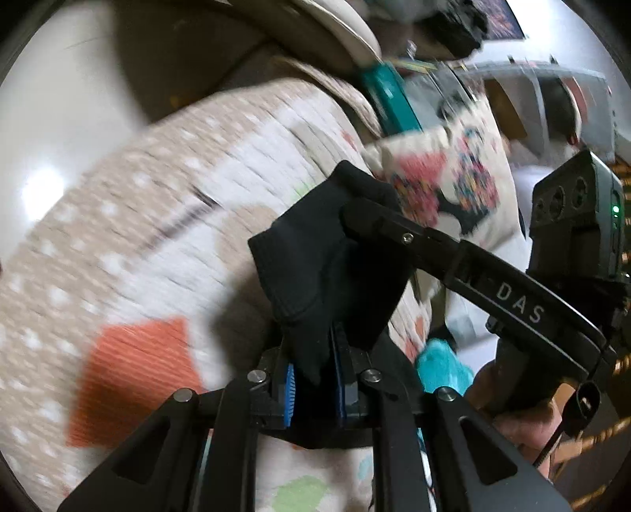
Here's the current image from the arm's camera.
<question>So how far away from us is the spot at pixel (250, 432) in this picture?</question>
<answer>0.052 m.</answer>
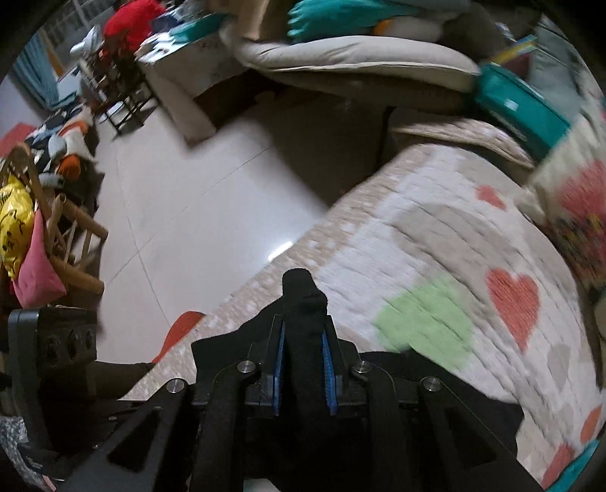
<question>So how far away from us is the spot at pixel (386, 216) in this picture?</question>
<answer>0.226 m.</answer>
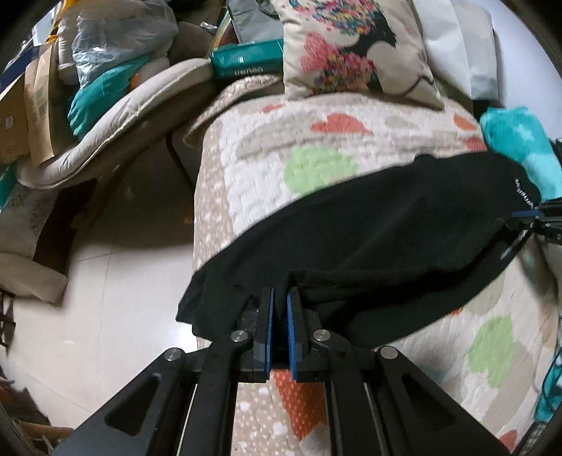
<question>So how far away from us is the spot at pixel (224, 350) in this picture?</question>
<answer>0.068 m.</answer>
